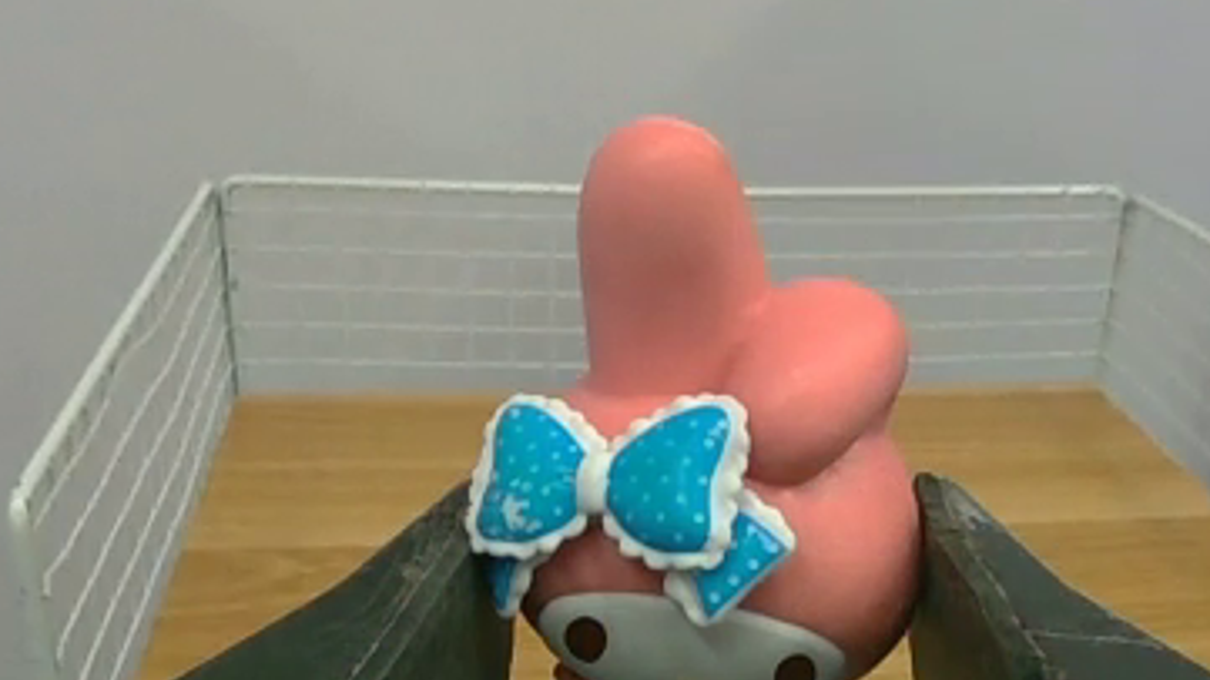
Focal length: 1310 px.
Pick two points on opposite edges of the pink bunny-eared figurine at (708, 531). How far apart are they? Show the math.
Actual size ≈ 4.3 cm
Opposite edges: (485, 445), (910, 609)
Size in pixels = √((910 − 485)² + (609 − 445)²) = 456 px
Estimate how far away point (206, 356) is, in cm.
37.8
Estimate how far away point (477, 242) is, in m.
0.632
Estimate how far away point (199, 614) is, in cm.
30.2
